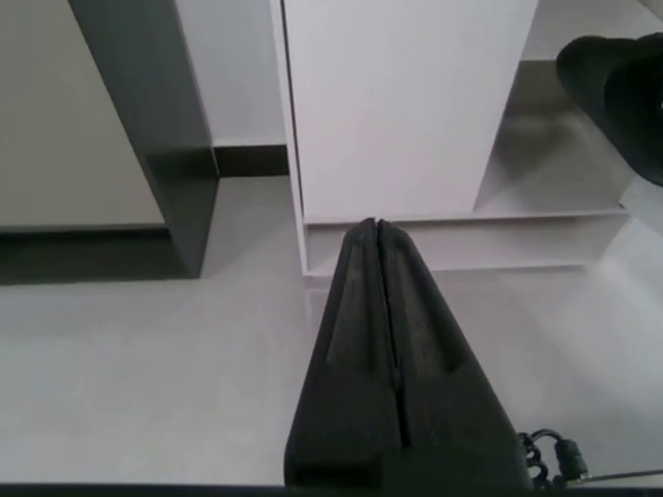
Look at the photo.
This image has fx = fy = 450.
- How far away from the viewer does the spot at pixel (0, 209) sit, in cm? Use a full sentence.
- In this image, the depth of the spot at pixel (0, 209) is roughly 61.3 centimetres.
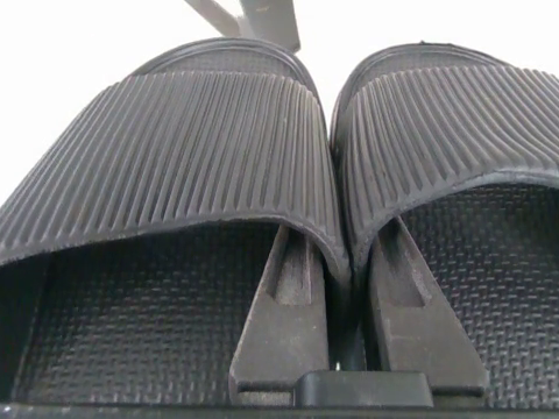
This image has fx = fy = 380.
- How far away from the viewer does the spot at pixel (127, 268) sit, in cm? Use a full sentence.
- In this image, the depth of the spot at pixel (127, 268) is roughly 11.6 centimetres.
